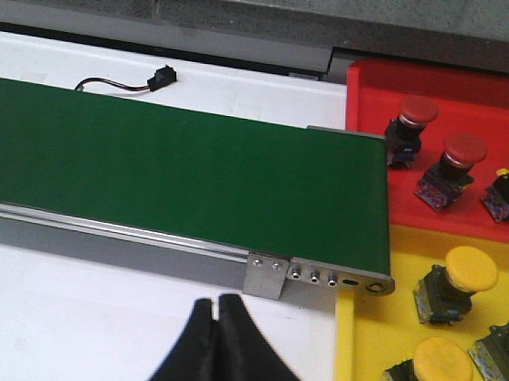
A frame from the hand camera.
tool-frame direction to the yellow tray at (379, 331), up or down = down
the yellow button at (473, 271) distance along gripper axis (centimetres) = 20.7
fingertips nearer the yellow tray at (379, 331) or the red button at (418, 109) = yellow tray
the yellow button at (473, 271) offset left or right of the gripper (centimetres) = 19.1 right
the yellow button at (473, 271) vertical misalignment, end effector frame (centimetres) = 9.3 down
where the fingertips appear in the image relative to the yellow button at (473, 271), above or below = below
